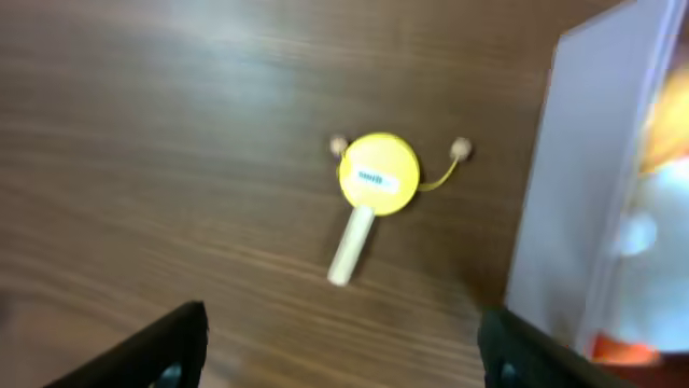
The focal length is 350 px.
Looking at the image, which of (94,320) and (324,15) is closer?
(324,15)

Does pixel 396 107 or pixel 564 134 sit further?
pixel 396 107

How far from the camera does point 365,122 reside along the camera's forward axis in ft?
0.746

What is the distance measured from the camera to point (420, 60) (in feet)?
0.707

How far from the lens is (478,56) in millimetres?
209

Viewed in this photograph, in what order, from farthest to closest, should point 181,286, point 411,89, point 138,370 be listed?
point 181,286
point 411,89
point 138,370

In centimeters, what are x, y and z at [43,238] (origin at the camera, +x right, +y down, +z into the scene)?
(-25.1, 3.6, 28.8)

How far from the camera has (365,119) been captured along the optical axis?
22.7 centimetres

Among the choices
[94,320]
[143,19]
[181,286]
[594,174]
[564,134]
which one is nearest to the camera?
[594,174]

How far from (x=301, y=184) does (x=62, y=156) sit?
0.637 ft

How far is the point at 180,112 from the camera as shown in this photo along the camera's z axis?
248mm

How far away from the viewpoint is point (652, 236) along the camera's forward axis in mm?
152

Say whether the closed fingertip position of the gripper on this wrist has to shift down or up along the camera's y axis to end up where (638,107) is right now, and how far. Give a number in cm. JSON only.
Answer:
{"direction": "up", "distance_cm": 6.4}

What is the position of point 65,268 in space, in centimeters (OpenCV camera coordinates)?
(-23.5, 6.2, 29.0)

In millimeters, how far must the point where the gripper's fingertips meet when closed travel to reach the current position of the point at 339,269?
136

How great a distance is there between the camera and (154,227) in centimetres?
26.8

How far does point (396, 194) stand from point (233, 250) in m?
0.129

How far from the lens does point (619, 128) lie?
129mm

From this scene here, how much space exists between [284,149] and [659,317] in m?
0.216

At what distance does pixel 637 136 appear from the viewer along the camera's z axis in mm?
122

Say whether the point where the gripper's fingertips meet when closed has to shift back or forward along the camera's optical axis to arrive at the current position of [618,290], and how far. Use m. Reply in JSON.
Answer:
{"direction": "forward", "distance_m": 0.058}

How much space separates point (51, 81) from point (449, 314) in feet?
1.111

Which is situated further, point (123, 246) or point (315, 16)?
point (123, 246)

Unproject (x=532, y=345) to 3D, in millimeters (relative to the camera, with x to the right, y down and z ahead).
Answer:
(37, 30, 69)

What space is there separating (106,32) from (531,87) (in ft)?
0.947

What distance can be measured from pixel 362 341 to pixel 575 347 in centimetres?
14.8

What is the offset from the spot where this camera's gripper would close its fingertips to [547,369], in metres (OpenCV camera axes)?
(0.038, -0.001, -0.031)
